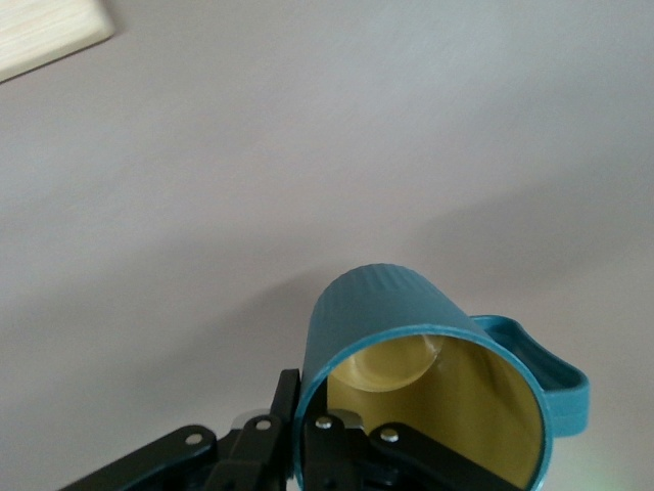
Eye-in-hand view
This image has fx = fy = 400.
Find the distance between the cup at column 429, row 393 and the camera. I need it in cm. Maybe 19.8 cm.
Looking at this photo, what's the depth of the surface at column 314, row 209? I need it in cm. Roughly 31.5 cm from the viewpoint.
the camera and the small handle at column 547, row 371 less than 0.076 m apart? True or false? false
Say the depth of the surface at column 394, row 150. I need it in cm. 30.7 cm from the camera.
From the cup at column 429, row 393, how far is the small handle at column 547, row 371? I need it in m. approx 0.055 m
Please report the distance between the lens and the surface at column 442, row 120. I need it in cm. 30.3 cm.
